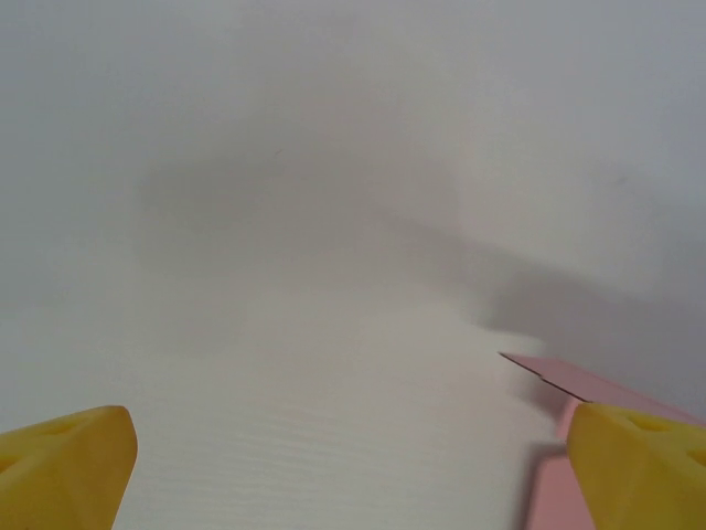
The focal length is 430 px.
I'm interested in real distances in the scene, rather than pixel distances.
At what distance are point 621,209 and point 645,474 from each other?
274 mm

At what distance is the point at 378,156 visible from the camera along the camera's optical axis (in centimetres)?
23.7

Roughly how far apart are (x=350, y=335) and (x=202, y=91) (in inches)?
5.47

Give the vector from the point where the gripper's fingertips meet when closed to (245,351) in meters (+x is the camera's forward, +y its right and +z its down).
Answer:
(0.102, -0.048, 0.004)

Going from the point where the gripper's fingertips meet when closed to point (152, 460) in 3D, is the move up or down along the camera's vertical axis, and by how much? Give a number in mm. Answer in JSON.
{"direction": "down", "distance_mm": 45}

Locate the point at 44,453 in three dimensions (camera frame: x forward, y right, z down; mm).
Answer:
(70, -49, 31)

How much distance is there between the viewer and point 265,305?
0.662ft

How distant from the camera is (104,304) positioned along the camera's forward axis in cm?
17.9

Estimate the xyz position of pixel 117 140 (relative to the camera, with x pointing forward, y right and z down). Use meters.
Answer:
(0.192, -0.103, -0.055)

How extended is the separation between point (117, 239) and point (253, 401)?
0.092 meters

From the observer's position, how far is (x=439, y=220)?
243 mm

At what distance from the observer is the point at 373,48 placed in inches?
9.77

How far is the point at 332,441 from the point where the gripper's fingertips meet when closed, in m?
0.118

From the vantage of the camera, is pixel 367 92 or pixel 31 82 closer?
pixel 31 82

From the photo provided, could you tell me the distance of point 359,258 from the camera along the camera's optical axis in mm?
222

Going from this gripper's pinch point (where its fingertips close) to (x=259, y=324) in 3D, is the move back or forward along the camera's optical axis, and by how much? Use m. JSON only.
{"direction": "forward", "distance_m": 0.106}

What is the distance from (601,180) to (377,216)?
0.173 m

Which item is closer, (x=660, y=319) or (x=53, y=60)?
(x=53, y=60)

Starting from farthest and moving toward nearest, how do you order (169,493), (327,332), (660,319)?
(660,319)
(327,332)
(169,493)

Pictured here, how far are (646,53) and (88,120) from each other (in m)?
0.392

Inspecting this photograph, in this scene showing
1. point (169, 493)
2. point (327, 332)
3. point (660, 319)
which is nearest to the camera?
point (169, 493)

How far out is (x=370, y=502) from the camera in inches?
7.96

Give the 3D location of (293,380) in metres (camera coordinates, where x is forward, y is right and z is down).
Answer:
(0.200, -0.025, 0.053)

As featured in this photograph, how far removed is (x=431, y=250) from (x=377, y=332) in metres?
0.056

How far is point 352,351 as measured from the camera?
212 millimetres

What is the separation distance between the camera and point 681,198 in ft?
1.048
